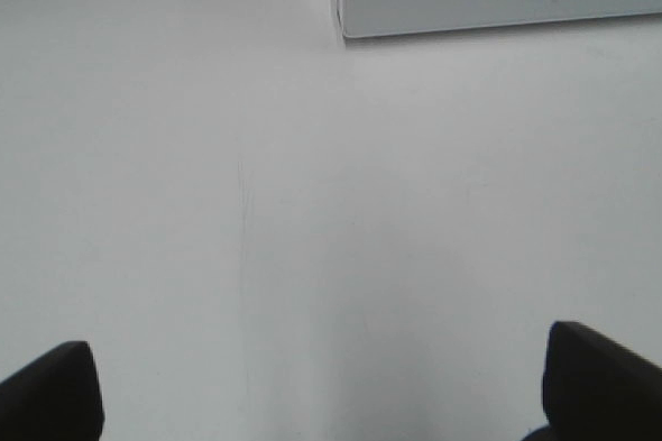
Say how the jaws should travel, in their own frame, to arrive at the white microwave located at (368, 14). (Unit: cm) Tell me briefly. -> 4.1 cm right, 8.1 cm up and 39.3 cm forward in the hand's frame.
